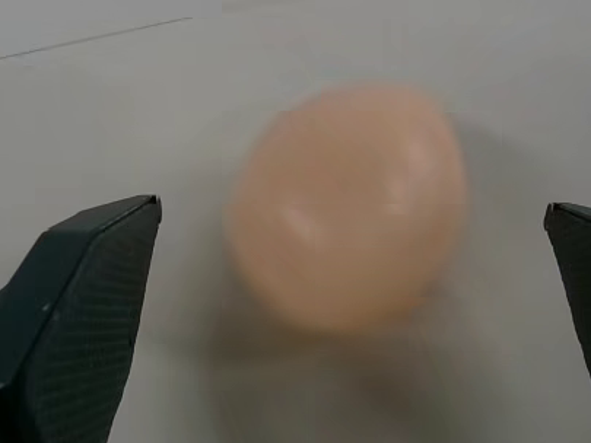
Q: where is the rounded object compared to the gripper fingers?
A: it's on the pale surface, between the two dark fingers as seen in the view.
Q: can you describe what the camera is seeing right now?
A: a blurry, rounded peach-colored object that looks like an egg sits on a plain pale grey surface. dark ridged gripper fingers show at the left and right edges. there's a soft shadow around the object and a thin dark line near the top left.
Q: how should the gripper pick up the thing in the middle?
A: gently, with a light squeeze
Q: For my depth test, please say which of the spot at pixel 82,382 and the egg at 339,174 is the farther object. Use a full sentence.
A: Measured from the camera, the farther of the spot at pixel 82,382 and the egg at 339,174 is the egg at 339,174.
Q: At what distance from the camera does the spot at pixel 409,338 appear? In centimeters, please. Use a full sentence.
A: The estimated depth of the spot at pixel 409,338 from the camera is 11.4 cm.
